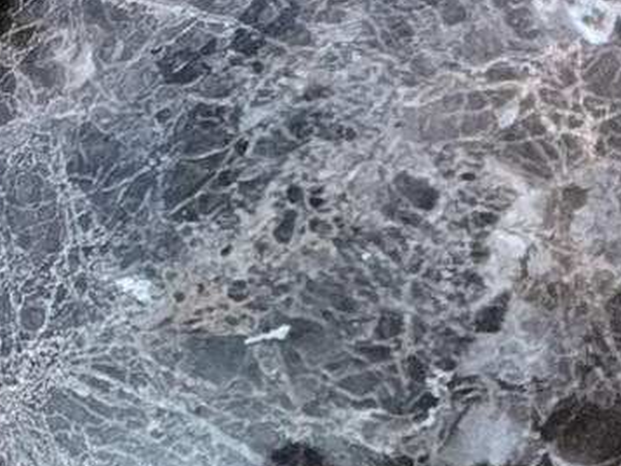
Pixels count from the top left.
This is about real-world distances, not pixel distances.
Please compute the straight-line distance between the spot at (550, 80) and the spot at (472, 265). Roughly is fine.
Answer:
Around 3 cm
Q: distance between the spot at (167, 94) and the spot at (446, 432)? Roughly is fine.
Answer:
Around 8 cm
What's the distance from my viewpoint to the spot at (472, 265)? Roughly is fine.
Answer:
Around 9 cm
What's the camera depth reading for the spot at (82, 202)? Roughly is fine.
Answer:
Around 12 cm
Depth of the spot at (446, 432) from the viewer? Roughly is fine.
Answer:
Around 9 cm
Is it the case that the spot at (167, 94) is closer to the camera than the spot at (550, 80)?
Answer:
No
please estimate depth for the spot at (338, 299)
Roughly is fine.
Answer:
Around 10 cm
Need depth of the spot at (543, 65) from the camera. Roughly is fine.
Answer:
Around 9 cm
